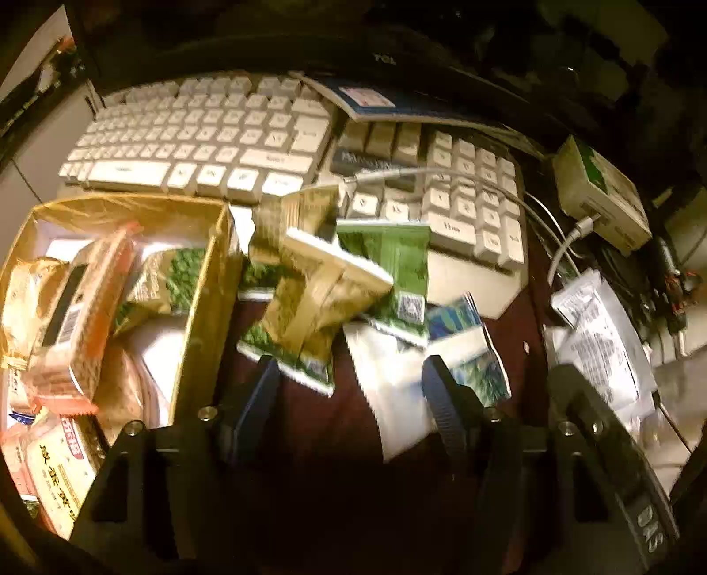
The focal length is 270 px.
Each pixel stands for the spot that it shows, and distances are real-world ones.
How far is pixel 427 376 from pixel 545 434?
0.06 meters

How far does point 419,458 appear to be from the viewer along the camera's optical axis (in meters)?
0.12

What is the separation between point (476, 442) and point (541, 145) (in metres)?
0.26

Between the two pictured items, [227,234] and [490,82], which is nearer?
[227,234]

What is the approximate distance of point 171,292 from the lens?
10.8 centimetres

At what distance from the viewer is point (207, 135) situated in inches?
5.87

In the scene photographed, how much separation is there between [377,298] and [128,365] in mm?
126

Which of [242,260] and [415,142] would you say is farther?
[415,142]

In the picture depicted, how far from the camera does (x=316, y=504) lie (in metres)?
0.10

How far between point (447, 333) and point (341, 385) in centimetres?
5.9

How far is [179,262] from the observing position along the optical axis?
11.9 cm

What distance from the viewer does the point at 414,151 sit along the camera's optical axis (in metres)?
0.16

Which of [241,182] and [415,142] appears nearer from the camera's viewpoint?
[241,182]

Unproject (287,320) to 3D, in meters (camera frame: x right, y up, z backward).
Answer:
(-0.027, -0.012, -0.114)

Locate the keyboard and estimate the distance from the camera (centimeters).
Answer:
(248, 137), 15.1 centimeters

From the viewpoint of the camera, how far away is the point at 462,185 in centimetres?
15.9

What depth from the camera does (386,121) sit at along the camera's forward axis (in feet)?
0.54

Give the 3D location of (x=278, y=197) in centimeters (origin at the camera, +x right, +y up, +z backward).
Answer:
(-3.7, 4.9, -13.1)
